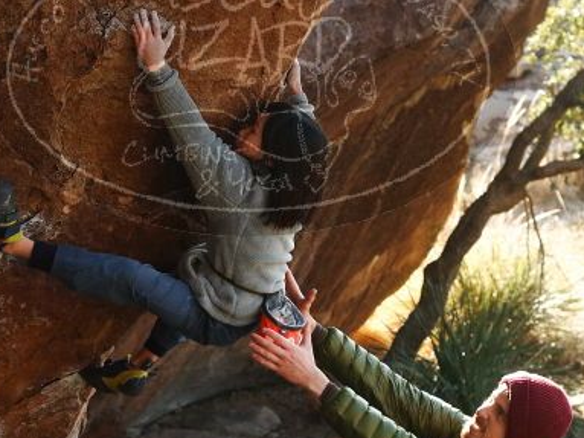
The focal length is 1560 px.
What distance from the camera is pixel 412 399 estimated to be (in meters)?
4.64

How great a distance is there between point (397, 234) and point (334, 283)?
2.11 feet

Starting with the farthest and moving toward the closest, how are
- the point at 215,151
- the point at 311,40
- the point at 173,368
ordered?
the point at 173,368, the point at 311,40, the point at 215,151

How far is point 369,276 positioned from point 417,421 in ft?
18.6

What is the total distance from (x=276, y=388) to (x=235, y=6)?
6.52 meters

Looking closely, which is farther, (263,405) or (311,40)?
(263,405)

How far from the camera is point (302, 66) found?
260 inches

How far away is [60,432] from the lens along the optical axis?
19.1 ft

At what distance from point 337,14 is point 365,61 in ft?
1.15

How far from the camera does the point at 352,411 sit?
4177 mm

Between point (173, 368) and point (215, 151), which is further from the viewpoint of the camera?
point (173, 368)

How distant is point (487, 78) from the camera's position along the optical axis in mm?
9144

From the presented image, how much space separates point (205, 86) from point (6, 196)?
0.71 m

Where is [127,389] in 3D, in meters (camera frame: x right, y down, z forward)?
(-0.58, 0.60, 5.47)

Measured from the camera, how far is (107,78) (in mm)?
4752

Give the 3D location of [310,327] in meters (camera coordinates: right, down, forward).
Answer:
(0.06, 0.33, 4.78)

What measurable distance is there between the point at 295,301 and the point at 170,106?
914mm

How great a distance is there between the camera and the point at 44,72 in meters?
4.68

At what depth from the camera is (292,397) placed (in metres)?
11.0

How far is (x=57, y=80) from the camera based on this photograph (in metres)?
4.71

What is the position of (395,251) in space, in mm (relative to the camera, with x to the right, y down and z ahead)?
(691, 214, 10420)

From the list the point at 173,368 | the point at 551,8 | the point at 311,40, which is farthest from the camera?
the point at 551,8

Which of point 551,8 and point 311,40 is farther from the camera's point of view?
point 551,8
